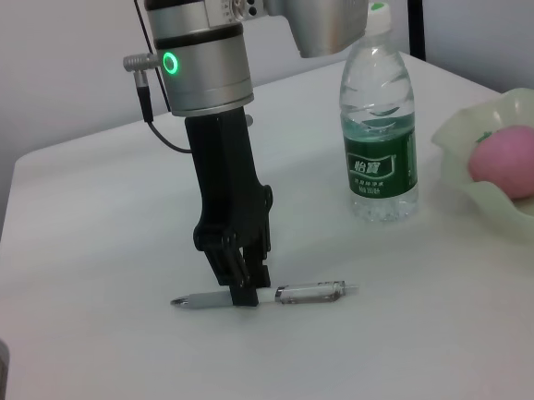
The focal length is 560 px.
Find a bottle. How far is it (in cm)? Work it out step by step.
Position in the image: (379, 119)
Endpoints: (340, 113), (414, 110)
Size in the image = √((414 − 340)² + (113 − 110)²) = 74 px
Physical size ≈ 5.8 cm
Depth = focal length × physical size ÷ size in the image = 560 × 5.8 ÷ 74 = 43.9 cm
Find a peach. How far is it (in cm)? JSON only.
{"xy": [514, 162], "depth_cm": 45.2}
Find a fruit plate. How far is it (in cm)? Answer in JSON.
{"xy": [457, 149], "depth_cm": 49.6}
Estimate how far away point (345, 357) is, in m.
0.37
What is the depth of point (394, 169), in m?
0.46
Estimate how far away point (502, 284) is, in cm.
40.5
